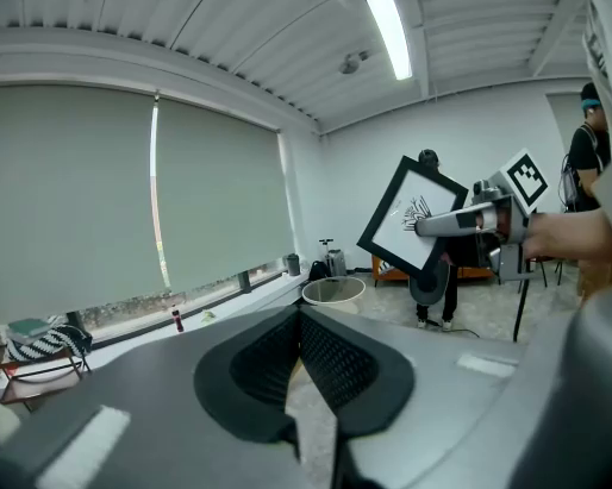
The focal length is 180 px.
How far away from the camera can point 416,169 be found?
0.734 ft

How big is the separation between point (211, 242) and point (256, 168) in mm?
1110

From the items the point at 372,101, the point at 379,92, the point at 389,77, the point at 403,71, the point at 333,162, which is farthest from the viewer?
the point at 333,162

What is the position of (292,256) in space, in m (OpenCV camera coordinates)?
(-0.194, 0.171, 2.554)

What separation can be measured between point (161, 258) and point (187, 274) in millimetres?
273

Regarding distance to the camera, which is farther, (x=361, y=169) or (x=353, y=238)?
(x=353, y=238)

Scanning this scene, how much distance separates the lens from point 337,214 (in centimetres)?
329.8

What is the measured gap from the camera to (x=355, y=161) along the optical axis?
2.895 meters

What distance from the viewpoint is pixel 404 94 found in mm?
2028

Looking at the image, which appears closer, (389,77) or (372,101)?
(389,77)

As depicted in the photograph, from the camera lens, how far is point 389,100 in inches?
85.72

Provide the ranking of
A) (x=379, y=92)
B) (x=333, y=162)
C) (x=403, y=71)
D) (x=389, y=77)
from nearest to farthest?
(x=403, y=71)
(x=389, y=77)
(x=379, y=92)
(x=333, y=162)

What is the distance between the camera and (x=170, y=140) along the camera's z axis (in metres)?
1.253

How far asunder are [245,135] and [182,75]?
1020 millimetres

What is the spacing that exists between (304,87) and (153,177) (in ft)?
7.061

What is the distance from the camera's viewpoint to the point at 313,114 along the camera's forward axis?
2604 mm

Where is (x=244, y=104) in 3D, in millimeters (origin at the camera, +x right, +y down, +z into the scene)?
(-754, -1706, 1737)

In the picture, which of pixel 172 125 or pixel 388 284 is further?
pixel 388 284

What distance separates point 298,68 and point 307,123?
106.6 centimetres

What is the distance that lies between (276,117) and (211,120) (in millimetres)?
1018

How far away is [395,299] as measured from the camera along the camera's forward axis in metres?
2.150

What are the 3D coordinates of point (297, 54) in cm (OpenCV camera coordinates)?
(-8.4, -201.8, 129.6)

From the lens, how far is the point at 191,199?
58.20 inches
